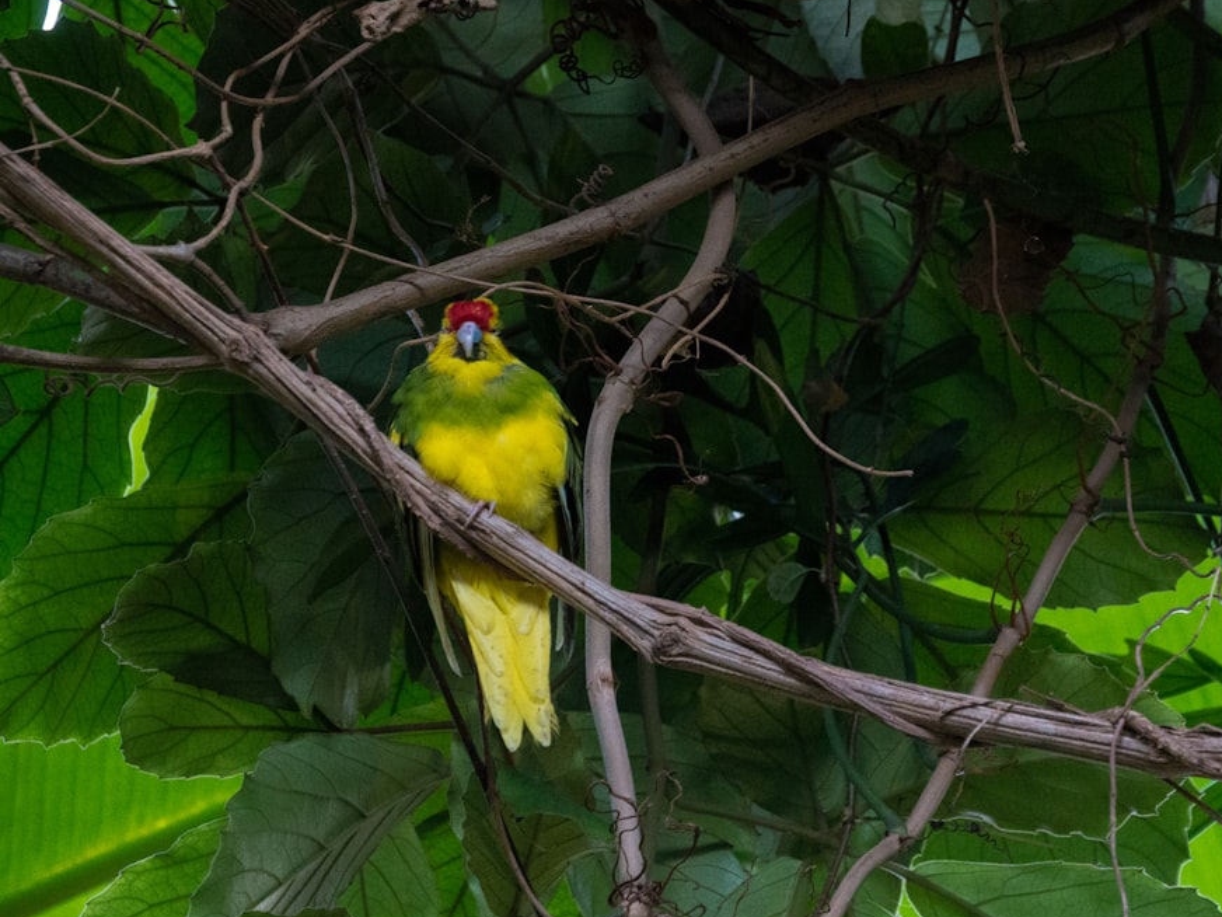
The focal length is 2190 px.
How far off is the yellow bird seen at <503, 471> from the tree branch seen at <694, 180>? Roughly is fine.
about 22 centimetres
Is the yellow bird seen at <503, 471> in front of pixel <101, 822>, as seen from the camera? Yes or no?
yes
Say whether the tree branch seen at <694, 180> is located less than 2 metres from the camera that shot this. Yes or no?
yes
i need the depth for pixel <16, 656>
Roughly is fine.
about 133 centimetres
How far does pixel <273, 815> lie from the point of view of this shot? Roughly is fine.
about 117 centimetres
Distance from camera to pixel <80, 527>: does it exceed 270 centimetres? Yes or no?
no
